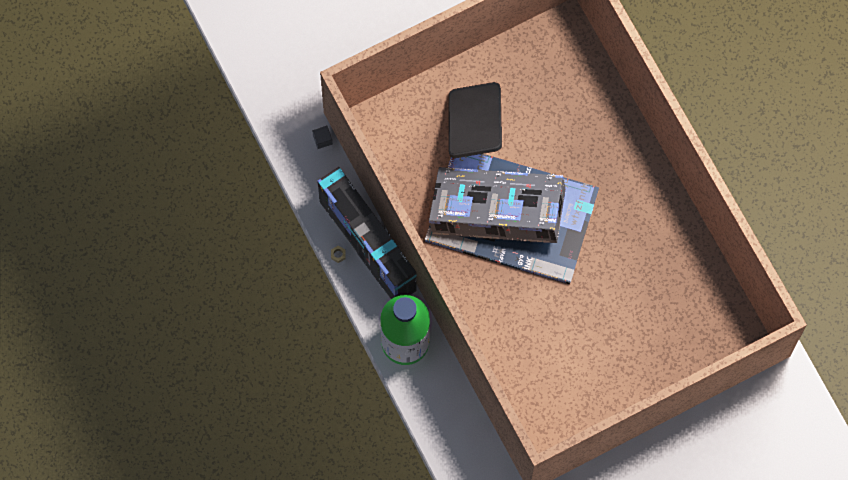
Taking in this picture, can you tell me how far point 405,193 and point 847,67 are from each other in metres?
1.272

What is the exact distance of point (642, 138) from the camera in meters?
4.073

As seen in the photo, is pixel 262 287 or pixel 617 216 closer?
pixel 617 216

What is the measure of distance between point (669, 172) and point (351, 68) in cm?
47.1

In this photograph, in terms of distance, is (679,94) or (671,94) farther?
(679,94)

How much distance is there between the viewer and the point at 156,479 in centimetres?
484.9

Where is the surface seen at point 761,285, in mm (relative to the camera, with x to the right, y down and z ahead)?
(445, 60, 3905)

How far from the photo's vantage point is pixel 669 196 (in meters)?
4.050

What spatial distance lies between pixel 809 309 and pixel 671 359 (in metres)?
0.998

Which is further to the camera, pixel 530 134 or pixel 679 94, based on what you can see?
pixel 679 94

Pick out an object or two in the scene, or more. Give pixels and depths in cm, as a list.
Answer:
- bottle [405, 330]: 385.1 cm
- phone [475, 120]: 401.8 cm

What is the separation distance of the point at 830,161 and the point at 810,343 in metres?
0.321

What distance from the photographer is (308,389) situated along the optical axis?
489.2cm

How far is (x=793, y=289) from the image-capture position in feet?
16.216

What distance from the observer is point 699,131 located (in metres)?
5.019

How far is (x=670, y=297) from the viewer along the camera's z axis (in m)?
4.010

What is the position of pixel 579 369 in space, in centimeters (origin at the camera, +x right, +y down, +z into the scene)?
(20.9, 17.4, 398.2)

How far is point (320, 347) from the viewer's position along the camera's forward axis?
16.116 feet
